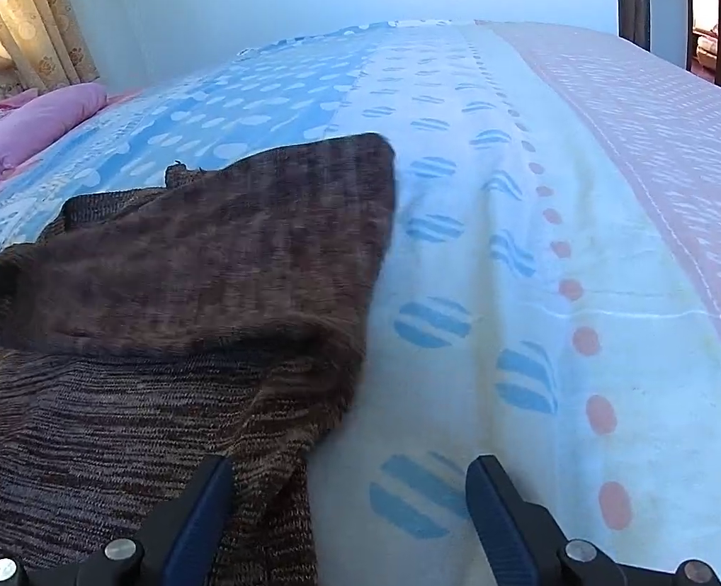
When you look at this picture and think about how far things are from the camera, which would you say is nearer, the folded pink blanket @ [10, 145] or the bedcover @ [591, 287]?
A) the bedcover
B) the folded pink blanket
A

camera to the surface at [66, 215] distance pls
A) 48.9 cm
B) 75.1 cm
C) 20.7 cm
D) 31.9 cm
D

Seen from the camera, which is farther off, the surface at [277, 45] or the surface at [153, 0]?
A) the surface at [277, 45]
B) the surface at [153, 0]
B

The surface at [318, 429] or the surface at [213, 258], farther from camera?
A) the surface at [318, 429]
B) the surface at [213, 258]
B

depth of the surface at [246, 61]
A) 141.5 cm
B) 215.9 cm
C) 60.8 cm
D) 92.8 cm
D

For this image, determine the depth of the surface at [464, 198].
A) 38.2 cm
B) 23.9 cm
B

